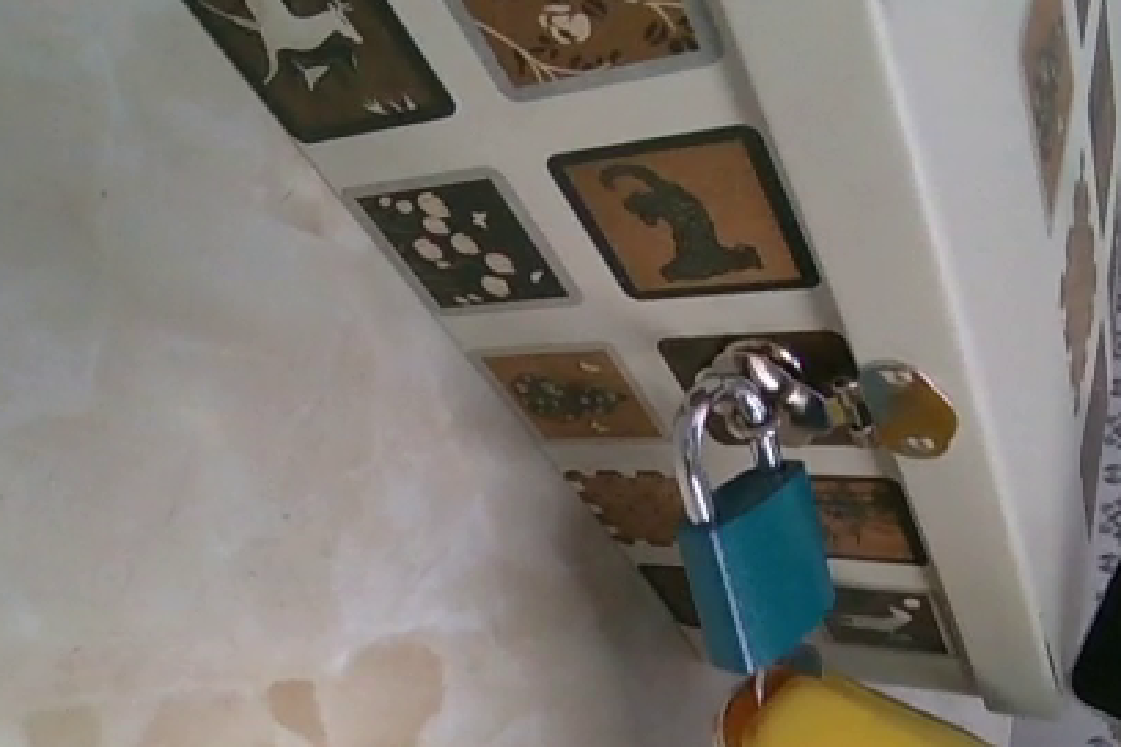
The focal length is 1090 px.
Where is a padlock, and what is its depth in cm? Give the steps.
Location: (751, 539)
Endpoints: (707, 376), (782, 658)
Size in pixels = sqrt((782 - 707)**2 + (658 - 376)**2) = 292 px
True size ~ 4.3 cm
Distance = focal length * true size / size in pixels = 1090 * 4.3 / 292 = 16.1 cm
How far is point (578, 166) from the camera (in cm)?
13.5
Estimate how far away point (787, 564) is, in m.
0.160
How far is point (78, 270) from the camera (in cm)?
12.4
